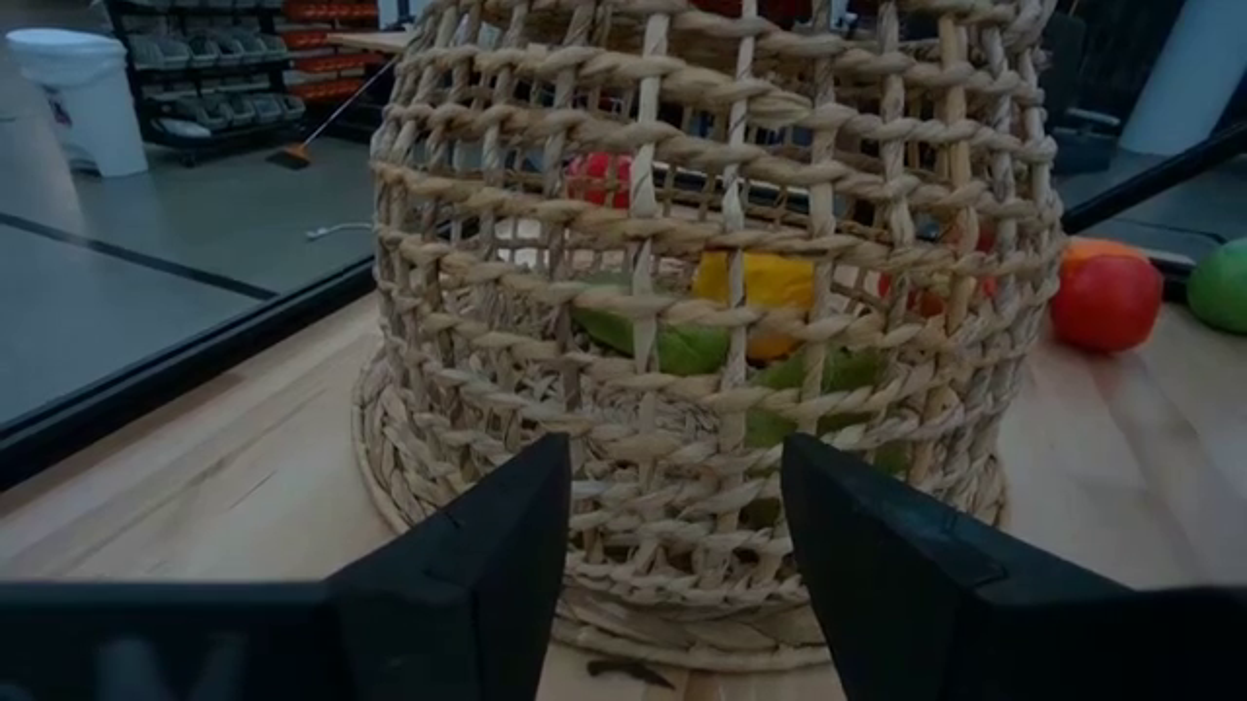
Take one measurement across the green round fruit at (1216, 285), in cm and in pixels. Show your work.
Actual span ≈ 7.0 cm
Opposite edges: (1216, 252), (1216, 328)
Span in the image = 328 - 252 = 76 px
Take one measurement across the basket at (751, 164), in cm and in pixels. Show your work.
Actual span ≈ 25.0 cm
Opposite edges: (384, 335), (1035, 335)
Span in the image = 1035 - 384 = 651 px
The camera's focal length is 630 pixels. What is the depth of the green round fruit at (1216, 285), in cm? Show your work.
Depth = focal length × actual span / span in the image = 630 × 7.0 / 76 = 58.0 cm
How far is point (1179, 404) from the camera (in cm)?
46.0
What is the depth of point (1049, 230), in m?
0.227
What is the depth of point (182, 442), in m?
0.323
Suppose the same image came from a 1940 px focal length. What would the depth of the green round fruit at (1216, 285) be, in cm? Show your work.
Depth = focal length × actual span / span in the image = 1940 × 7.0 / 76 = 178.7 cm
